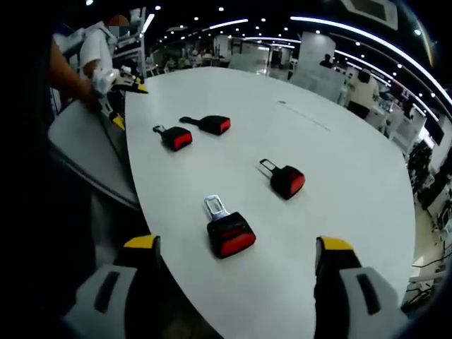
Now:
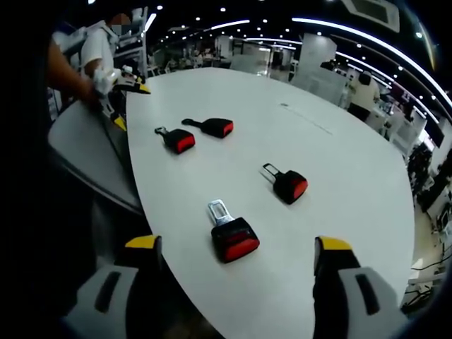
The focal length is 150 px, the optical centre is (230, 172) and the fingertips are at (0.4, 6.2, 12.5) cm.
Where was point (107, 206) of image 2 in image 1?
[105, 200]
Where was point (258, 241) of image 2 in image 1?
[254, 236]
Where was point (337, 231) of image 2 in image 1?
[337, 229]
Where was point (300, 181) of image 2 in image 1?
[297, 176]
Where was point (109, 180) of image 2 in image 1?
[107, 176]
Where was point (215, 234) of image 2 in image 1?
[211, 229]
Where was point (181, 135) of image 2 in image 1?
[178, 132]
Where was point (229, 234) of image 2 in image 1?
[225, 229]
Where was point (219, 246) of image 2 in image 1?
[214, 241]
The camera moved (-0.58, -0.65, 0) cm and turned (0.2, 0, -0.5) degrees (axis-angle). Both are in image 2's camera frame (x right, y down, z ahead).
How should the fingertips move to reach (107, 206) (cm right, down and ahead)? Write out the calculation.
In image 1: (105, 200)
Lens distortion: too large to triangulate
Estimated depth: about 17.5 cm
Right of the camera: about -19.8 cm
Down from the camera: about 5.5 cm
From the fingertips = (right, down, depth) - fingertips = (-19.8, 5.5, 17.5) - (0.4, 6.2, 12.5) = (-20.2, -0.7, 5.0) cm
If I closed now, would that point be between the fingertips? no
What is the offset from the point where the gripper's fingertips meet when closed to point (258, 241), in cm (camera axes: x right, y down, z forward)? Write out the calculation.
In image 1: (254, 236)
Lens distortion: small
Corrected for the turn = (254, 236) rotated by (-0.2, 0, 0.5) degrees = (253, 237)
Parallax in x = 253 - 258 = -5 px, too small to triangulate
Estimated depth: about 17.1 cm
Right of the camera: about 3.4 cm
Down from the camera: about 8.6 cm
From the fingertips = (right, down, depth) - fingertips = (3.4, 8.6, 17.1) - (0.4, 6.2, 12.5) = (3.0, 2.4, 4.6) cm
If I closed now, would that point be between the fingertips? no
